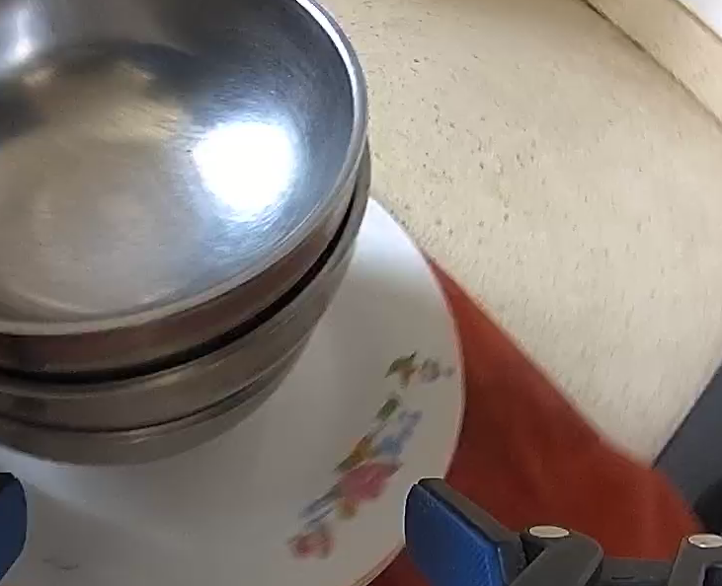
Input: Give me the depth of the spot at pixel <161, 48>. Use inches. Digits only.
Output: 6.3
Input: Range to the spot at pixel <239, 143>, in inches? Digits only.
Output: 6.1
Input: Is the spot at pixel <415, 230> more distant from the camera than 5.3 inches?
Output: yes
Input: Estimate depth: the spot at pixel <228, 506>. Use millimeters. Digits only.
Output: 187
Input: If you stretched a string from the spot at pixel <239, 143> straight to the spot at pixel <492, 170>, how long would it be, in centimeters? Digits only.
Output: 20.7
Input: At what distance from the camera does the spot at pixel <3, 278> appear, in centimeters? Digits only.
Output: 13.3
